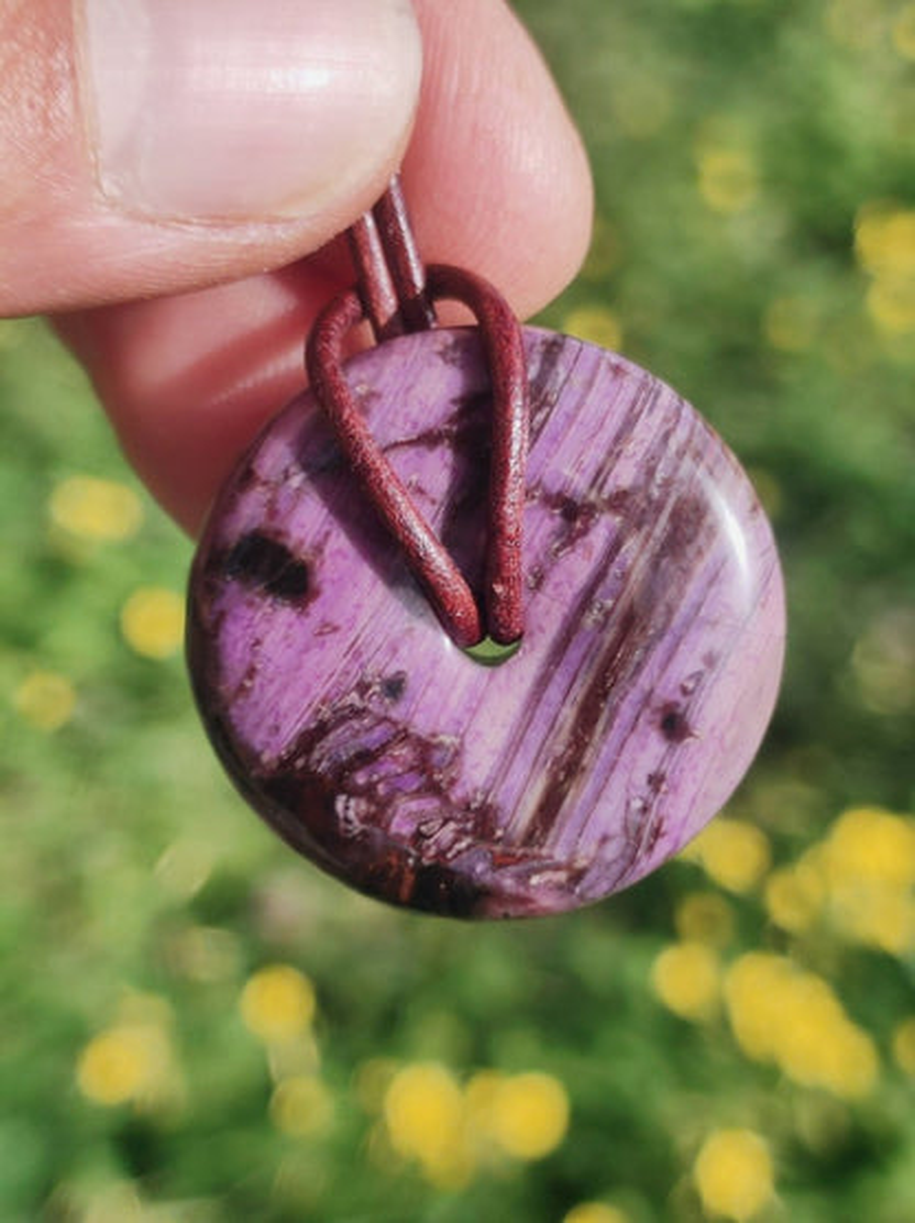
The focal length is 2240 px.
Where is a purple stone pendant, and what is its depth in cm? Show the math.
Location: (471, 559)
Edge pixels: (372, 216), (564, 909)
Apparent size = sqrt((564 - 372)**2 + (909 - 216)**2) = 719 px
True size ~ 3.6 cm
Depth = focal length * true size / apparent size = 2240 * 3.6 / 719 = 11.2 cm
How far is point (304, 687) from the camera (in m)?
0.111
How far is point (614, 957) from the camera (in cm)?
15.6
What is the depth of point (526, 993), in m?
0.155
